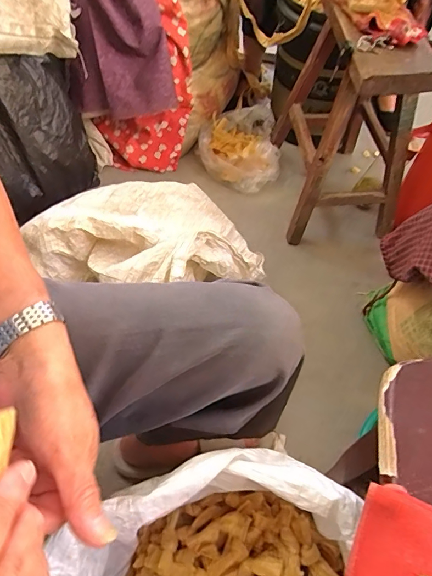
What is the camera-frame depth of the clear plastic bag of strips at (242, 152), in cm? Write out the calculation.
Edges: (245, 107), (245, 194)
True span parallel to the image plane ≈ 24.6 cm
Span in pixels = 194 - 107 = 87 px
Focal length ≈ 420 px
Distance = focal length * true span / span in pixels = 420 * 24.6 / 87 = 118.8 cm
